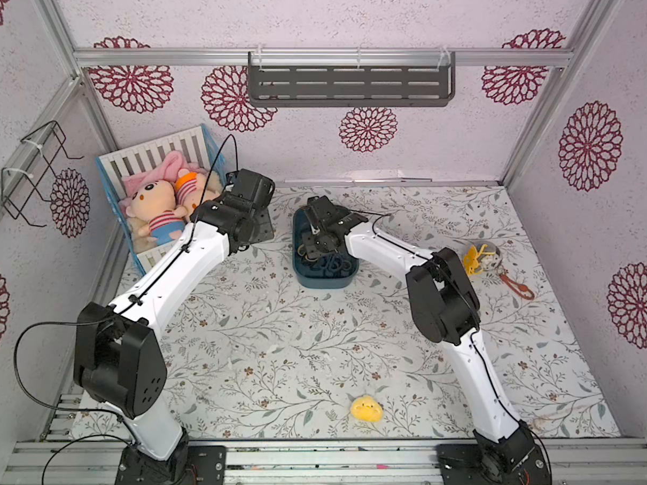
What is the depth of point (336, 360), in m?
0.89
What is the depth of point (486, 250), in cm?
99.3
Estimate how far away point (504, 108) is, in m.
1.11
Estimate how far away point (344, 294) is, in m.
1.00
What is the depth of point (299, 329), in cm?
93.9
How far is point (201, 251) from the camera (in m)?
0.55
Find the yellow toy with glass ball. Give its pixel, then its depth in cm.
(481, 257), 98.9 cm
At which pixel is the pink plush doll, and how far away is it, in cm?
(149, 197), 98.5 cm
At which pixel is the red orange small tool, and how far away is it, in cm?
(518, 288), 100.8 cm
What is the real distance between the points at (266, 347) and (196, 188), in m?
0.44
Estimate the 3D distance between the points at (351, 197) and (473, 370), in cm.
66.7
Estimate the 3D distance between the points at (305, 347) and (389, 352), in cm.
19.1
